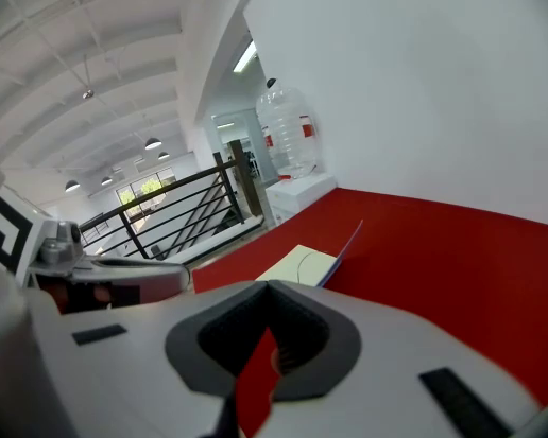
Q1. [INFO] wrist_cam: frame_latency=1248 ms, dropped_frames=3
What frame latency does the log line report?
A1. The log line reports a frame latency of 1248 ms.

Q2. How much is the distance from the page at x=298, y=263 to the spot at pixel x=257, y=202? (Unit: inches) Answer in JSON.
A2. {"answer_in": 79.6}

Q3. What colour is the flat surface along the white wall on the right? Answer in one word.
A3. Red

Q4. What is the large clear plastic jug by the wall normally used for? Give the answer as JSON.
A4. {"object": "large clear plastic jug", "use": "holding drinking water"}

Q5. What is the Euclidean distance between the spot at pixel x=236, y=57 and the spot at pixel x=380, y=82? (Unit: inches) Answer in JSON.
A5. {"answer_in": 143.7}

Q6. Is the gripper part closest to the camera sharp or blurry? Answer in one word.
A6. Blurry

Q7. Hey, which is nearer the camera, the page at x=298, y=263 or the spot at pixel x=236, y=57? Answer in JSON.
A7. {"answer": "page at x=298, y=263"}

